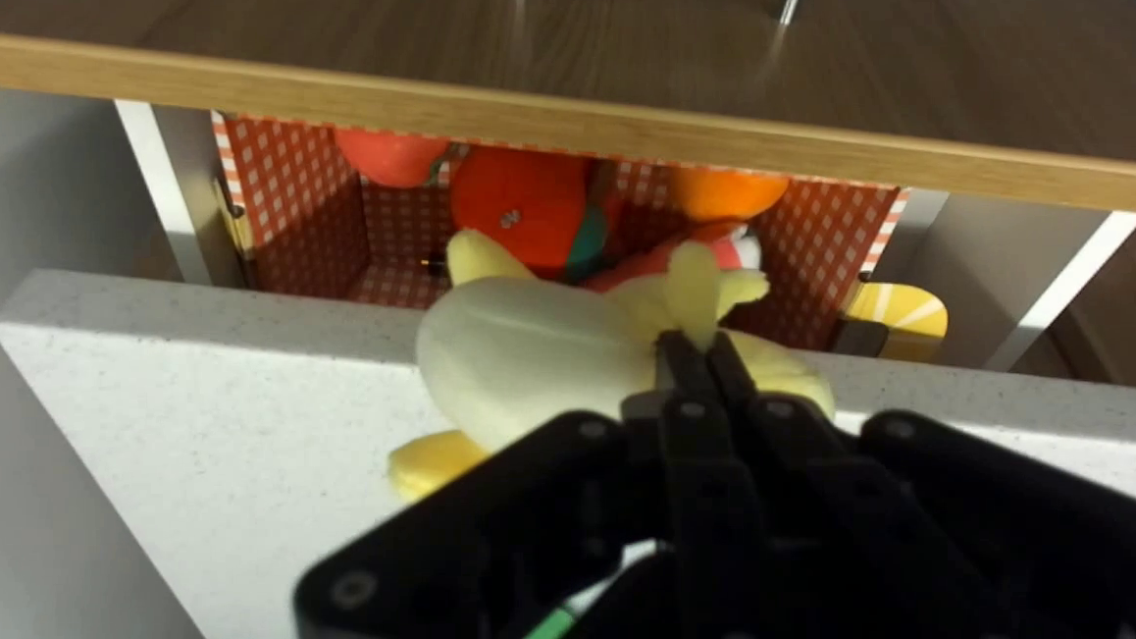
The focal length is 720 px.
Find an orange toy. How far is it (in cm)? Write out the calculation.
Location: (718, 195)
Endpoints: (671, 194), (781, 194)
Size in pixels = 781 - 671 = 110 px
True size ~ 4.9 cm
Distance = focal length * true size / size in pixels = 720 * 4.9 / 110 = 32.1 cm
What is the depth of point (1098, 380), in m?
0.300
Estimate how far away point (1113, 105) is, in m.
0.246
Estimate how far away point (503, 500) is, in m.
0.102
